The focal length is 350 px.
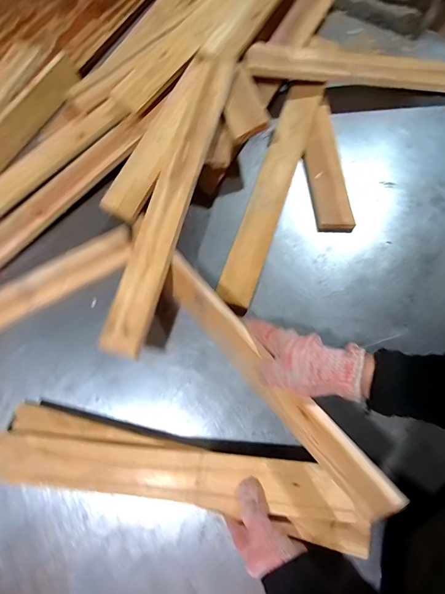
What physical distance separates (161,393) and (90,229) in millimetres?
297

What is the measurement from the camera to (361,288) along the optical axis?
1.852 ft

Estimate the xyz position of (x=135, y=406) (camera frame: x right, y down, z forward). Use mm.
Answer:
(-131, 166, 522)

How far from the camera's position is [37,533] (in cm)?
49.0

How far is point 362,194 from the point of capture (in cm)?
61.8

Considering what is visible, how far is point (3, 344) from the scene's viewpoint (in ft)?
1.797

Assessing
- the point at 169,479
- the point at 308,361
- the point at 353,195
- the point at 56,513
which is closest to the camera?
the point at 308,361

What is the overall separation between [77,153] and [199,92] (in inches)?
9.21

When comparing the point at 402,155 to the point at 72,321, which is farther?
the point at 402,155

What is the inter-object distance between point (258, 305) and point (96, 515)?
1.255 feet

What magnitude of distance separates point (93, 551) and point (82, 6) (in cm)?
100.4

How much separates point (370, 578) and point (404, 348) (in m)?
0.309

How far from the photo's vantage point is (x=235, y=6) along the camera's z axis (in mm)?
621

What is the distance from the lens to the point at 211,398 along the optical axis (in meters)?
0.530

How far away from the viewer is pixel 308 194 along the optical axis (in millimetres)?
602

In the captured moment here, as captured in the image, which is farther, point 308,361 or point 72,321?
point 72,321

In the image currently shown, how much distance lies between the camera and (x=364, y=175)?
0.627m

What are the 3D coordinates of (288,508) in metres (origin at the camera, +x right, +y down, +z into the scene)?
(0.081, 0.259, 0.423)

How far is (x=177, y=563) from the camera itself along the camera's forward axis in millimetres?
474

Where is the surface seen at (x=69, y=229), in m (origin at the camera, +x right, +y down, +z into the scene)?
(-0.257, -0.114, 0.579)

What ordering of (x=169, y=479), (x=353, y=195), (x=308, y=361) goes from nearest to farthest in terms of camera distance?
(x=308, y=361) → (x=169, y=479) → (x=353, y=195)

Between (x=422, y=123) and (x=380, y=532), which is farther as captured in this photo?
(x=422, y=123)

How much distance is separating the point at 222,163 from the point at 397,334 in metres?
0.386
